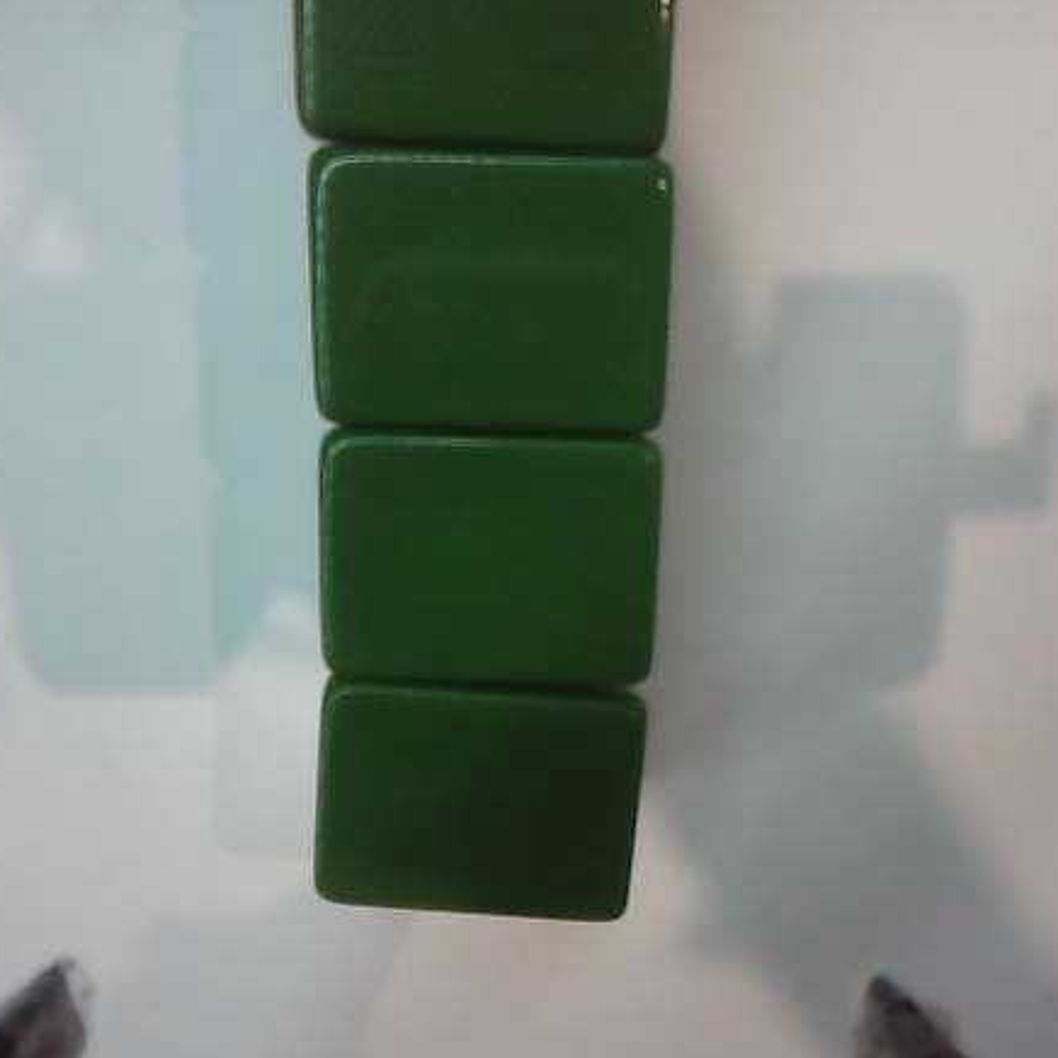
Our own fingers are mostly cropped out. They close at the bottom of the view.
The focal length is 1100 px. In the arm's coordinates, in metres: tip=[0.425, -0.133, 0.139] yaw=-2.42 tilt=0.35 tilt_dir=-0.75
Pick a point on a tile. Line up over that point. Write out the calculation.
Tile: pixel (464, 799)
Going straight down, the gripper lands at: (514, 792)
Offset right in the image: about -0.007 m
Offset up in the image: about 0.000 m
Image right, in the arm's axes = (cos(yaw), sin(yaw)) = (cos(-2.42), sin(-2.42)) = (-0.751, -0.661)
Image up, in the arm's axes = (-sin(yaw), cos(yaw)) = (0.661, -0.751)
Move = offset right * image right + offset up * image up = -0.007 * (-0.751, -0.661) + 0.000 * (0.661, -0.751) = (0.005, 0.005) m
New position = tip + move = (0.425, -0.133) + (0.005, 0.005) = (0.430, -0.128) m
Length of the move = sqrt(0.005^2 + 0.005^2) = 0.007 m
Lined up to begin with (within 0.02 m)? 0.007 < 0.02, so yes
